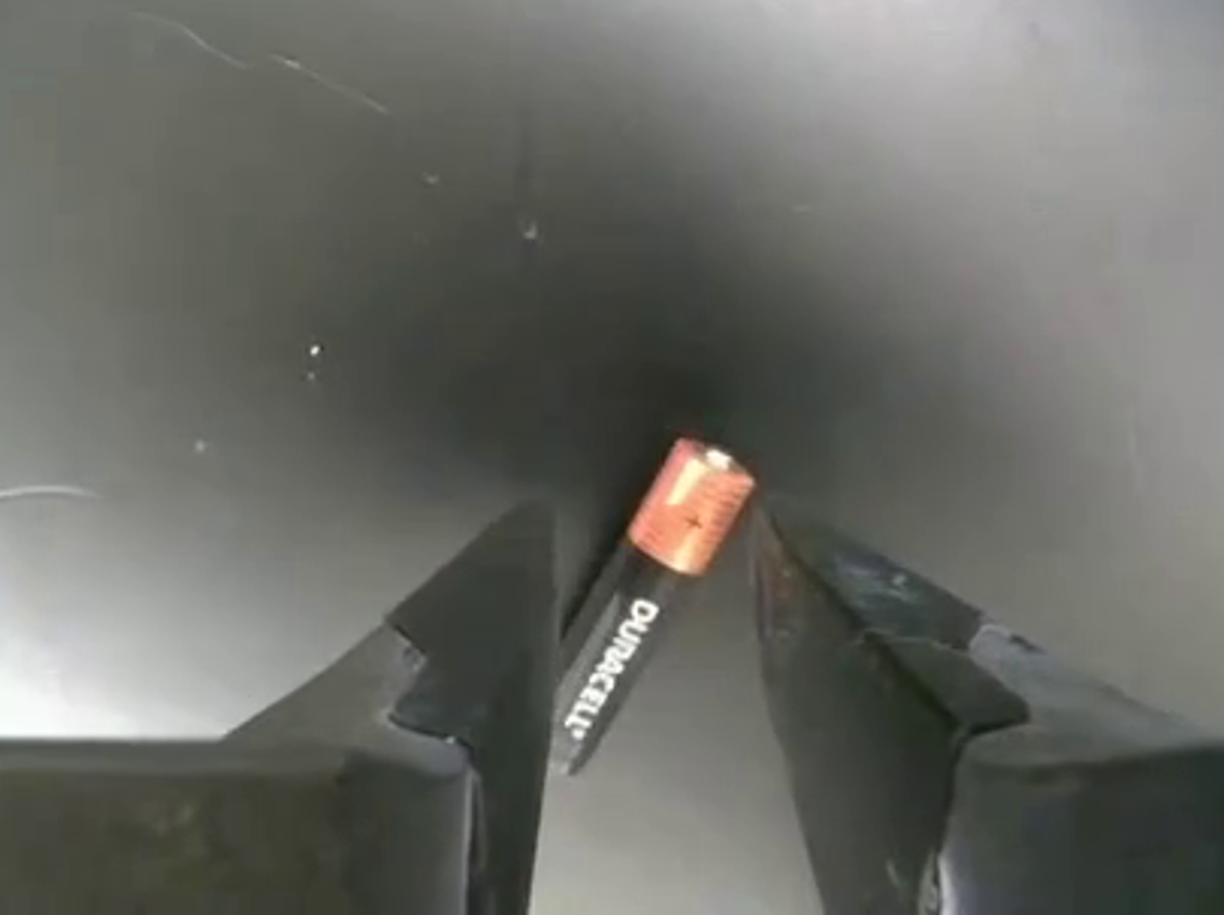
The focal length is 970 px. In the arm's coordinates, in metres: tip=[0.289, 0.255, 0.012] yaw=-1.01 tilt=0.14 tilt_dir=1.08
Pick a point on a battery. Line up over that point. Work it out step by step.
Battery: at (699, 493)
Where the gripper would land: (648, 498)
Error right in the picture: about 0.006 m
Error up in the picture: about 0.001 m
Picture right, in the arm's axes = (cos(yaw), sin(yaw)) = (cos(-1.01), sin(-1.01)) = (0.532, -0.847)
Picture up, in the arm's axes = (-sin(yaw), cos(yaw)) = (0.847, 0.532)
Move = error right * picture right + error up * picture up = 0.006 * (0.532, -0.847) + 0.001 * (0.847, 0.532) = (0.004, -0.005) m
Goal = tip + move = (0.289, 0.255) + (0.004, -0.005) = (0.293, 0.250) m
Length of the move = sqrt(0.004^2 + (-0.005)^2) = 0.006 m
Already lined up (within 0.02 m)? 0.006 < 0.02, so yes
